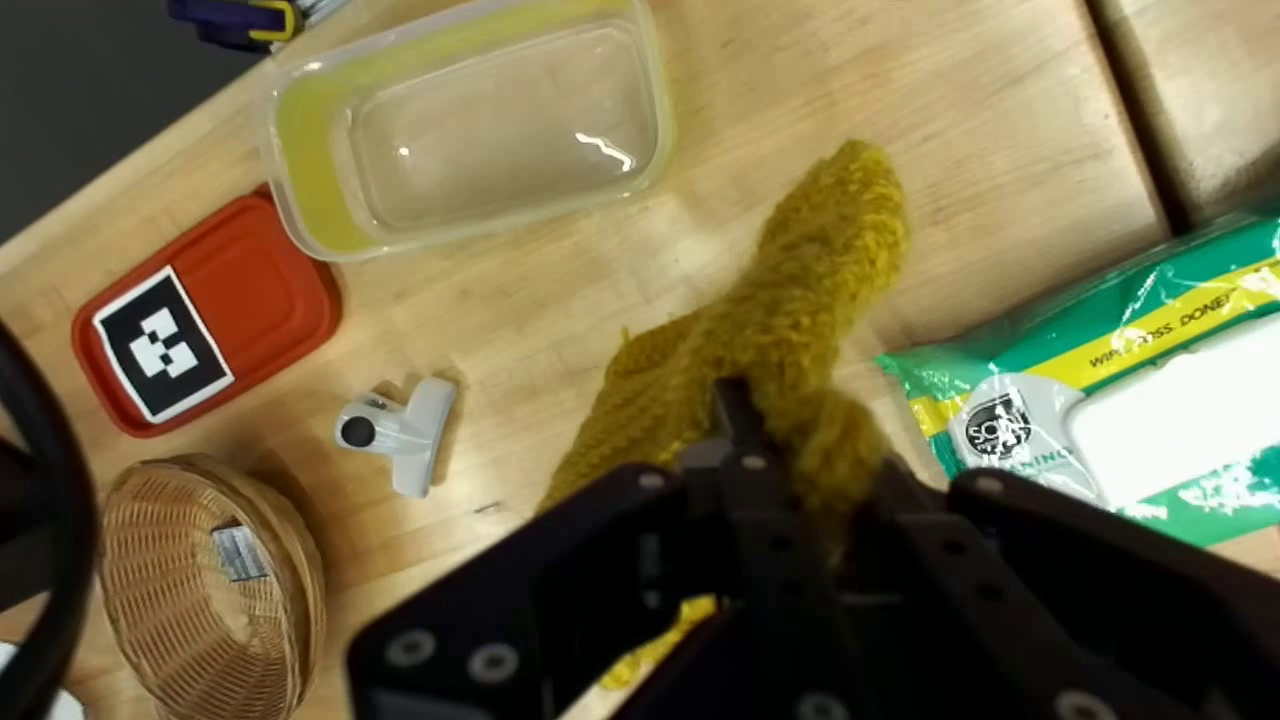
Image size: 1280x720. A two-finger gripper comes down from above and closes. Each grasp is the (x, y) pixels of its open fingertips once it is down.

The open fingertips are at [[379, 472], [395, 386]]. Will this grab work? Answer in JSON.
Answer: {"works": true}

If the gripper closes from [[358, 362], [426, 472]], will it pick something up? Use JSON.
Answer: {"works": false, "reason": "slips"}

